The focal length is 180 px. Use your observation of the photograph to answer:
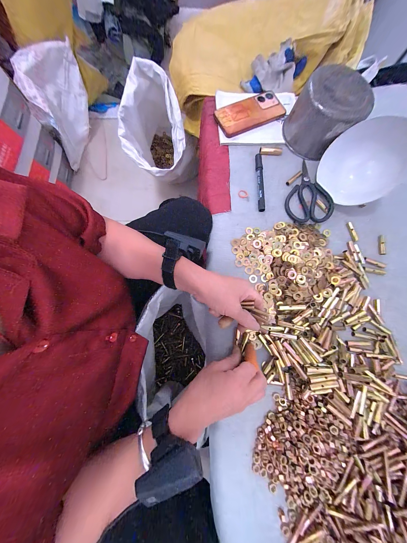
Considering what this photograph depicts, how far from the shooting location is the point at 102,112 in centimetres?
84.0

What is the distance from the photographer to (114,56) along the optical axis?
2.549 ft

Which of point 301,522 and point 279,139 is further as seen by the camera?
point 279,139

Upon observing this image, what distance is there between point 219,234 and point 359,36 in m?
0.68

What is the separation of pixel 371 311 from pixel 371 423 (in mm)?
191

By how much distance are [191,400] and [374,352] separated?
1.124 ft

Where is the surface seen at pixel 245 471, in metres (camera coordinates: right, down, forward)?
(0.068, 0.324, 0.290)

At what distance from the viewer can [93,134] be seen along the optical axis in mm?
782

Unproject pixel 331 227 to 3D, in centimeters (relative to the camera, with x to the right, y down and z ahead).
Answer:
(27.0, -9.3, 37.8)

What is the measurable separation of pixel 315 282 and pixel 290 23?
2.387 feet

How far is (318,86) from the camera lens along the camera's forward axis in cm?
32.5

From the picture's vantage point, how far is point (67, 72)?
2.119ft

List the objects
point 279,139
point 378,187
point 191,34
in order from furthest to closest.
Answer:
point 191,34, point 279,139, point 378,187

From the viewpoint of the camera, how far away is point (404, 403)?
30.7 cm

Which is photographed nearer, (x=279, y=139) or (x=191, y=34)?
(x=279, y=139)

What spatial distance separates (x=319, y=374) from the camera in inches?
11.35

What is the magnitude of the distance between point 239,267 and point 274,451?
0.998ft

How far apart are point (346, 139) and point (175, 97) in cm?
47.5

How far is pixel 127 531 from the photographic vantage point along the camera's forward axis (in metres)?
0.28

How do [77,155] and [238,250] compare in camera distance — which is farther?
[77,155]

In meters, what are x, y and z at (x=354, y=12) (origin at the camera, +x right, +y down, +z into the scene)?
(0.399, -0.684, 0.473)

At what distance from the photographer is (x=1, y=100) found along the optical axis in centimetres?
50.8

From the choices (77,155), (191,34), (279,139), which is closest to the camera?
(279,139)
